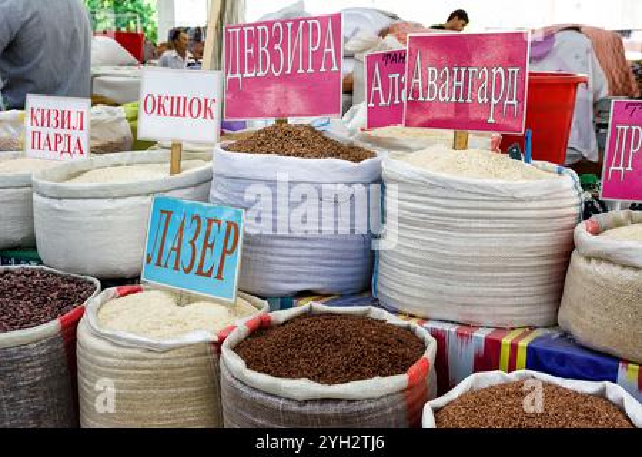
What's the spatial distance between the pile of white rice @ (169, 314) and the red plastic bucket @ (548, 114)?
Answer:
Around 1.4 m.
What's the spatial distance between the surface at (80, 274) and the surface at (99, 197)?
Answer:
Around 0.2 m.
What's the spatial distance between the surface at (355, 190) and the surface at (608, 262)?
Answer:
Around 0.7 m.
How far from the camera would you say the red plastic bucket @ (548, 114) is?
Answer:
Roughly 3.3 m.
In this picture, how far from the camera is the surface at (80, 274)?
Answer:
Its depth is about 2.9 m.
